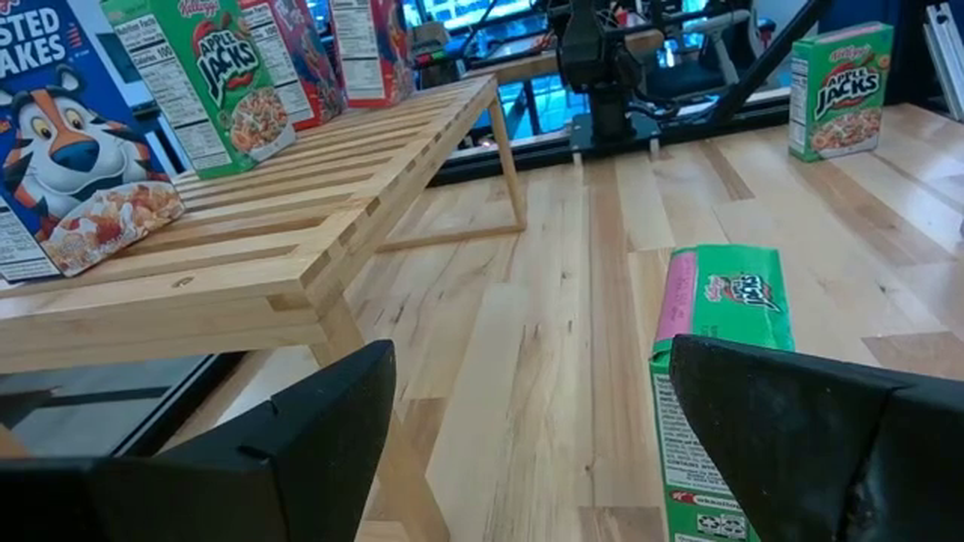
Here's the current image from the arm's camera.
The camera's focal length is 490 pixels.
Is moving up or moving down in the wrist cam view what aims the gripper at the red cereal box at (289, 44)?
up
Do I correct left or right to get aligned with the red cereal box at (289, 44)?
left
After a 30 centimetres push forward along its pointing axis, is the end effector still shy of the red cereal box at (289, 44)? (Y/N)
Y
